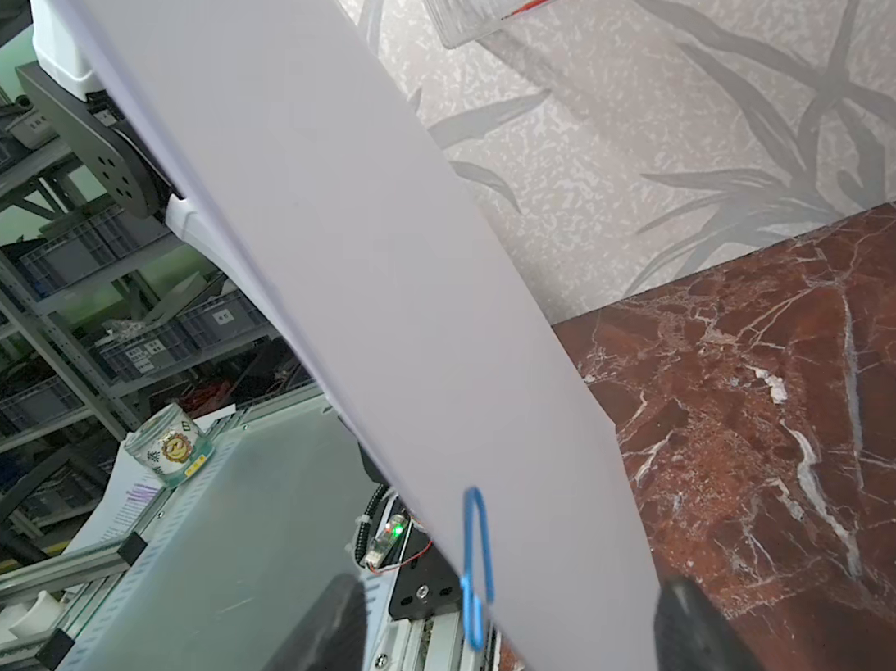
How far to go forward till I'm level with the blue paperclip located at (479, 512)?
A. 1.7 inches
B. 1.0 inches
B
